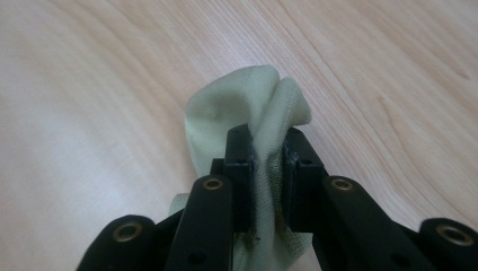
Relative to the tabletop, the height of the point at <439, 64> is 0.0cm.
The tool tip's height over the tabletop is 2.5cm.
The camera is 13.4cm above the tabletop.
